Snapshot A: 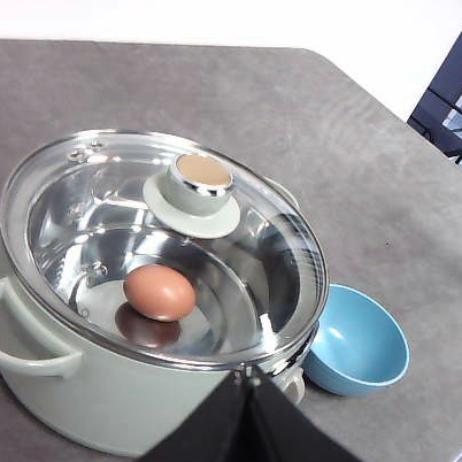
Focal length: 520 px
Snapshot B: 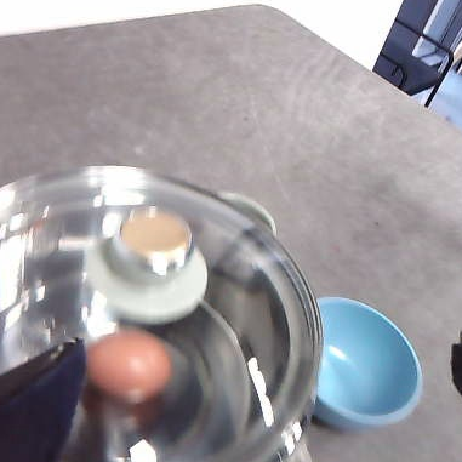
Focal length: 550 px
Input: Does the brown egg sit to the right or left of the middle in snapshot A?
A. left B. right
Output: A
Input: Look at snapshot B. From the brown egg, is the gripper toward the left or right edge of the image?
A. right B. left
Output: A
